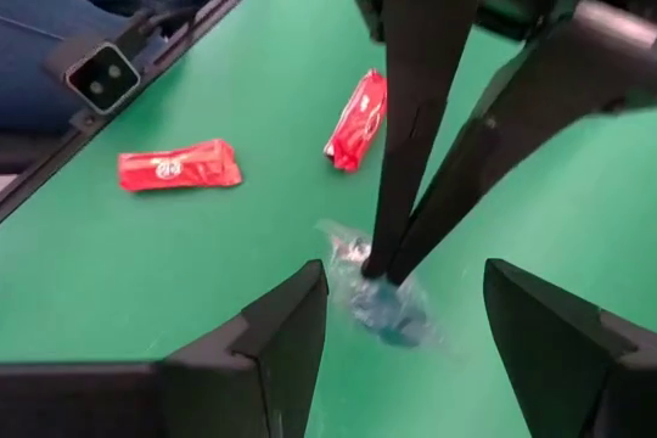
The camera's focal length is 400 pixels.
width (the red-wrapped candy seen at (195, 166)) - 2.7 centimetres
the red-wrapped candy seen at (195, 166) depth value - 28.7 centimetres
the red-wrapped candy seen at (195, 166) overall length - 8.2 centimetres
